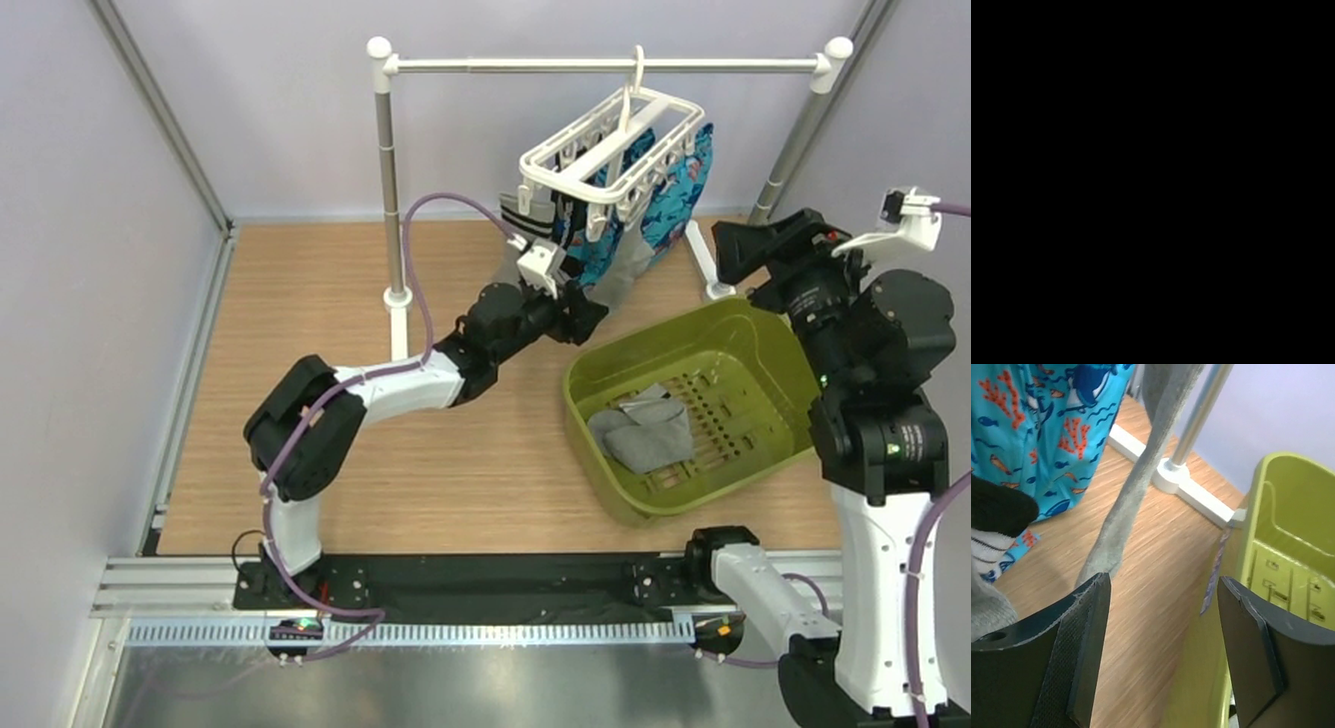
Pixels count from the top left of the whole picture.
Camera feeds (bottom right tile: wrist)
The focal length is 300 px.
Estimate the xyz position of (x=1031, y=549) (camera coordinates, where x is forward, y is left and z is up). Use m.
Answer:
(0.355, 0.141, -0.004)

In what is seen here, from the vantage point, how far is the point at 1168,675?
12.59 inches

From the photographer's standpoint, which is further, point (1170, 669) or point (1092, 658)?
point (1170, 669)

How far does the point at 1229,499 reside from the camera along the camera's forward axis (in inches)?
20.91

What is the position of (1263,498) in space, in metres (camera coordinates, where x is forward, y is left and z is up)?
(0.390, -0.147, 0.063)

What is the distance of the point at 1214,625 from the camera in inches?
8.35

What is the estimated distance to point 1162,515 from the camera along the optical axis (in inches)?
17.86

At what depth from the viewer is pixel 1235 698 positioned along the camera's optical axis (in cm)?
11.4

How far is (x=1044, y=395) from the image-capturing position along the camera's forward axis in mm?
279

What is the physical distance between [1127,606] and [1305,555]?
28.2 cm

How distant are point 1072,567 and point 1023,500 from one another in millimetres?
171

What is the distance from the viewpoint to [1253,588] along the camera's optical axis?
0.401m

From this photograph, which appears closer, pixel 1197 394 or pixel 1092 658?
pixel 1092 658

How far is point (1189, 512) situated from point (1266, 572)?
0.150 m

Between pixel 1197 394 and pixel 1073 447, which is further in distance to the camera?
pixel 1197 394

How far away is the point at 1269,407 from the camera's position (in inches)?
19.81

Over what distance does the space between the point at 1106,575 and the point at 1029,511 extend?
9.2cm
